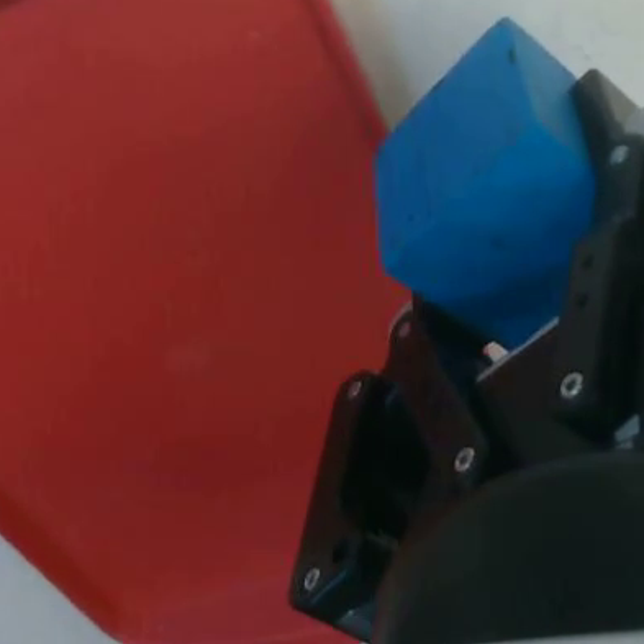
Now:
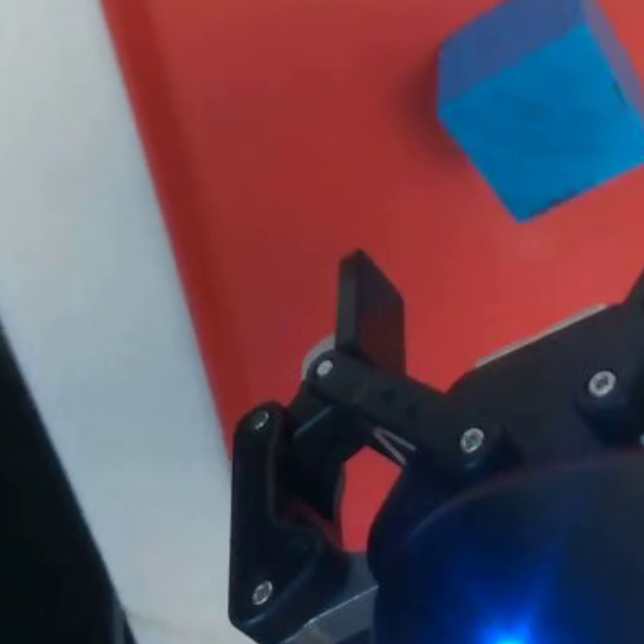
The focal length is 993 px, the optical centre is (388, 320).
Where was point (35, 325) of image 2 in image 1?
out of view
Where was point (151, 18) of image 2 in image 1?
out of view
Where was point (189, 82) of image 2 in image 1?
out of view
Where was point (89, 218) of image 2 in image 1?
out of view
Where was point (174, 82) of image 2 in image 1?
out of view
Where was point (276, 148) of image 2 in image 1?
out of view
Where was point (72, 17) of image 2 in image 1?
out of view
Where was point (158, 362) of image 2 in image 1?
out of view
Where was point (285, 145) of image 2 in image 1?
out of view
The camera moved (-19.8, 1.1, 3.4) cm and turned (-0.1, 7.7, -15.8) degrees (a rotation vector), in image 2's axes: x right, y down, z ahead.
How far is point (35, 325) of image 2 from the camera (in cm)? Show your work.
In image 1: out of view, so can't triangulate
Depth ≈ 43.2 cm
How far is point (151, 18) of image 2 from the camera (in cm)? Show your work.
In image 1: out of view, so can't triangulate
Depth ≈ 33.2 cm
